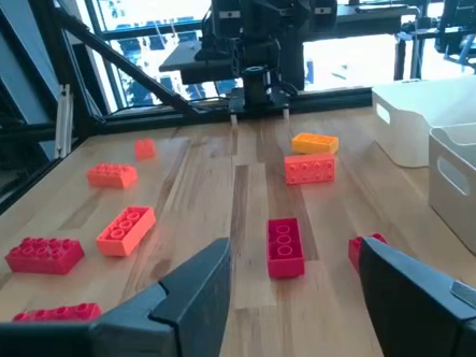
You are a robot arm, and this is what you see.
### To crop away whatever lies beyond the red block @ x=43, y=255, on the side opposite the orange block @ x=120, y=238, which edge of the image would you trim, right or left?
Left

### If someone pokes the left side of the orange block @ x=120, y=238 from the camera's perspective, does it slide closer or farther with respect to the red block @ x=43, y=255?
Farther

